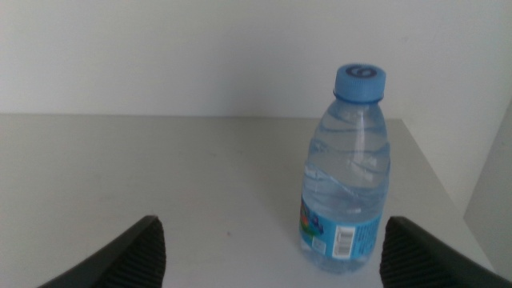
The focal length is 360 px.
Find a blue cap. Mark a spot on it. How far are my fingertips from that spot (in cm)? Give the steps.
Where the fingertips would meet: pixel (275, 239), depth ≈ 11.9 cm
Blue cap: pixel (360, 77), depth ≈ 23.9 cm
Ahead = object depth - fingertip depth = 23.9 - 11.9 = 12.0 cm
Right of the fingertips ≈ 6.2 cm
Down from the fingertips ≈ -7.5 cm
Straight-line distance = sqrt(ahead^2 + right^2 + down^2) = sqrt(12.0^2 + 6.2^2 + (-7.5)^2) = 15.4 cm
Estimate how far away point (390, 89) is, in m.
0.50
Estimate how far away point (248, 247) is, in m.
0.33
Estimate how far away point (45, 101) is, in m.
0.52
